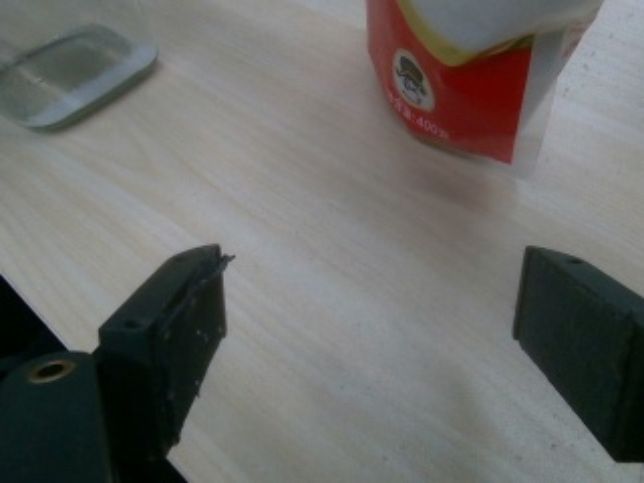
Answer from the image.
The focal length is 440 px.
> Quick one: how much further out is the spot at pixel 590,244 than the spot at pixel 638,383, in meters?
0.082
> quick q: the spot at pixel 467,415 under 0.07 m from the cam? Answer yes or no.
no
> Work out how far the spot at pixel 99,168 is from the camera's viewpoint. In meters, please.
0.180
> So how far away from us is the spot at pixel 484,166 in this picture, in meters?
0.170
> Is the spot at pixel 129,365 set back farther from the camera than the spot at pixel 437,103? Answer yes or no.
no
